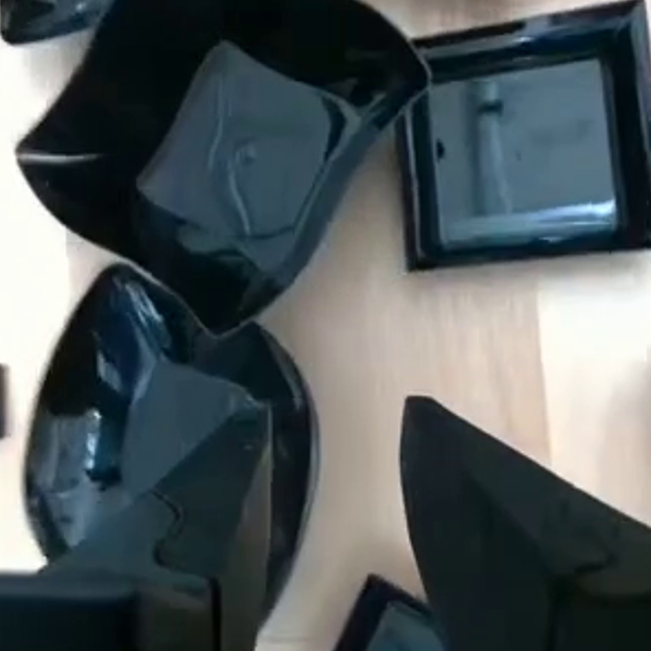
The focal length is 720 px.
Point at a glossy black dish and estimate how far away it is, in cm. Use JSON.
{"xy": [528, 135], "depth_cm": 19.1}
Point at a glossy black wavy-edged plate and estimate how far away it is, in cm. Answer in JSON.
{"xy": [148, 381], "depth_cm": 21.1}
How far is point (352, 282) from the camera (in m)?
0.204
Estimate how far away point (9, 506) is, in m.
0.229
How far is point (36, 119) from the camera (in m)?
0.241
